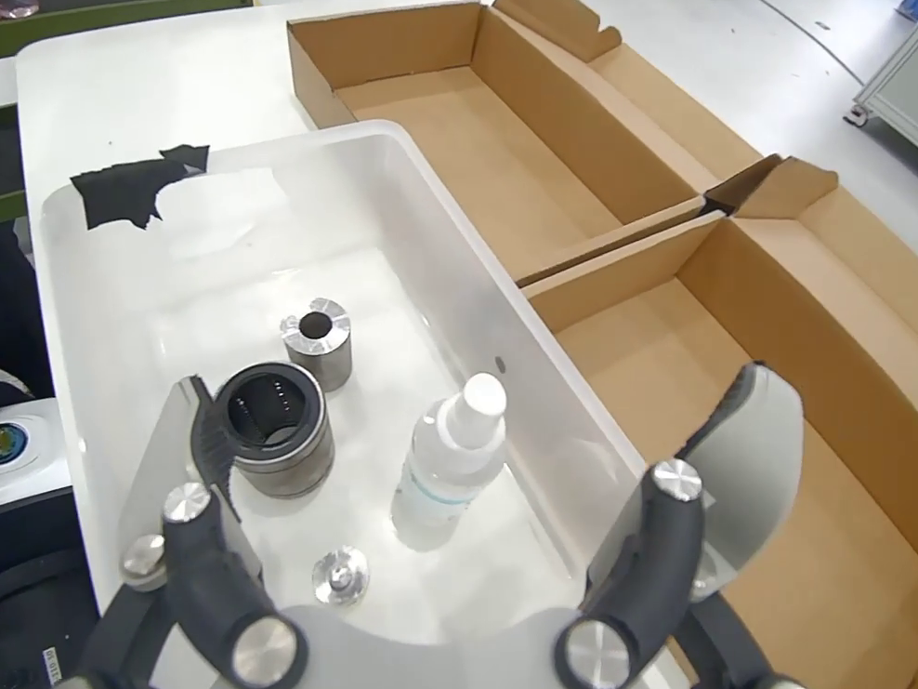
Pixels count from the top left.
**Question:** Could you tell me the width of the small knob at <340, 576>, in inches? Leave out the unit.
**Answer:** 1.2

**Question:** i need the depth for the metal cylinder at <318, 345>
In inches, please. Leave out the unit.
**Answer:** 9.6

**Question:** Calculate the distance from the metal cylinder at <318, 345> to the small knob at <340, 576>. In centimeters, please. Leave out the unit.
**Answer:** 12.1

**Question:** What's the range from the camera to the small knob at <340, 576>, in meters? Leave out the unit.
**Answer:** 0.226

